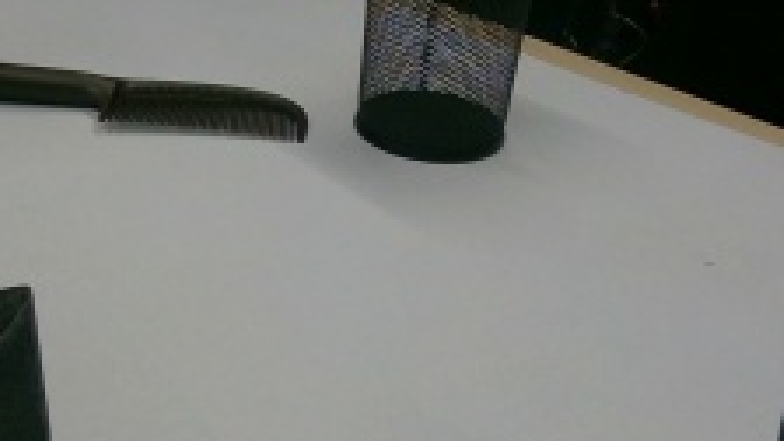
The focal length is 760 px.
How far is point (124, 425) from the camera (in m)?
0.229
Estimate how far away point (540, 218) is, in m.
0.351
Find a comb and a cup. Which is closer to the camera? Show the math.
Comb: at (103, 96), depth ≈ 40.4 cm
Cup: at (442, 40), depth ≈ 35.8 cm
Depths: 35.8 < 40.4
Closer: cup
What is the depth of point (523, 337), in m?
0.279
